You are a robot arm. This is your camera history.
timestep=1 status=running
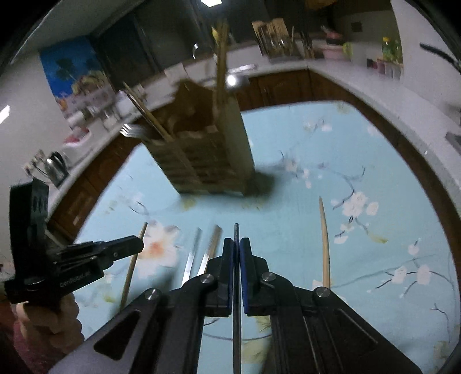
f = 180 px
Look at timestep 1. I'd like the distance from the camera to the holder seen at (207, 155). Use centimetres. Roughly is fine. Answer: 23 centimetres
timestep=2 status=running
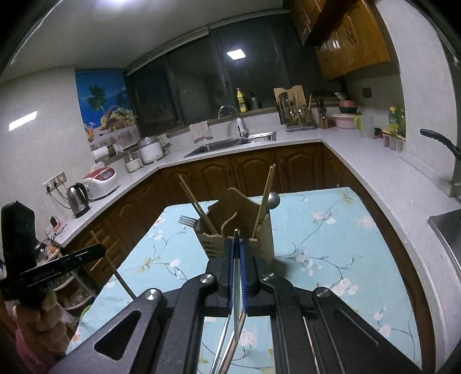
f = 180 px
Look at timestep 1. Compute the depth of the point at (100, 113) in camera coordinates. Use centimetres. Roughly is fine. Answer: 133 centimetres
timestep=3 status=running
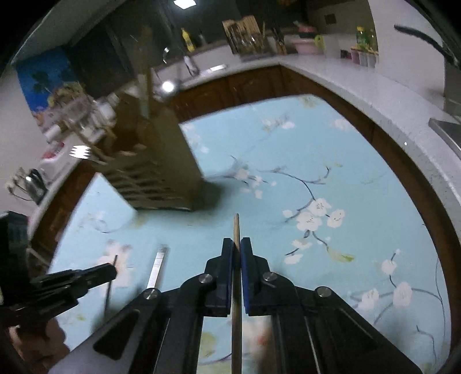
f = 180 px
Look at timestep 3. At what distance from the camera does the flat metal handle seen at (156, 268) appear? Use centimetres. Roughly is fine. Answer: 20 centimetres
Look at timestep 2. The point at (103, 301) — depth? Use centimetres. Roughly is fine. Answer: 34 centimetres
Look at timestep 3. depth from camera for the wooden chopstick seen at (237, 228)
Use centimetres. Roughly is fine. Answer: 13 centimetres
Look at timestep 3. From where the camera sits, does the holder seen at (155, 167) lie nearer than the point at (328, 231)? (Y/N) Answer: N
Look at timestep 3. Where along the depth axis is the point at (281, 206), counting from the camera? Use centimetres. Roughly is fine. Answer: 21 centimetres
